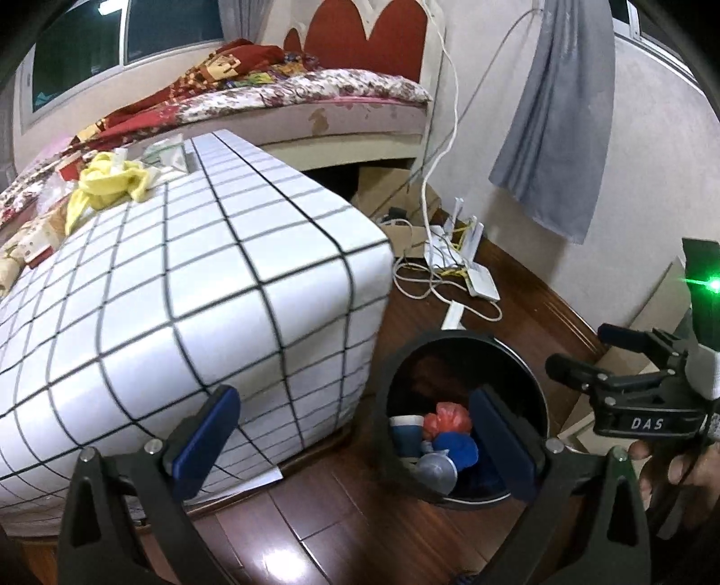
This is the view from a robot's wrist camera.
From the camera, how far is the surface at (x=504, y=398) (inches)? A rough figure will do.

Approx. 15 inches

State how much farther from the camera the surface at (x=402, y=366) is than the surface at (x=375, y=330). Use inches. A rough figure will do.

Approx. 6 inches

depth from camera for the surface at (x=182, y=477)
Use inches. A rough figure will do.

Approx. 2 inches

